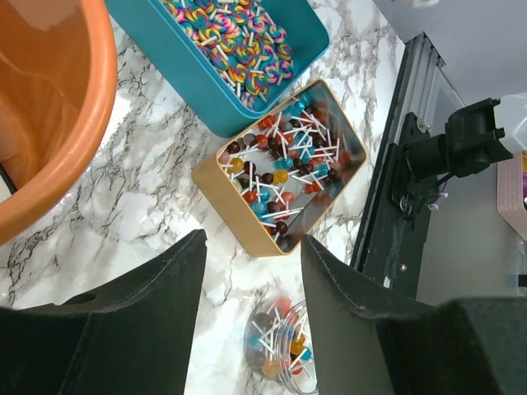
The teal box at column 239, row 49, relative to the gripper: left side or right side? Left
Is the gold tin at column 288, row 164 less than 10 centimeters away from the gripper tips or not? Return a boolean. False
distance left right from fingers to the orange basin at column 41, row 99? 12.0 centimeters left
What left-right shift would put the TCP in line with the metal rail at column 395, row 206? 20.8 centimeters right
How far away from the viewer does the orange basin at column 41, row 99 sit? Around 18.0 centimeters
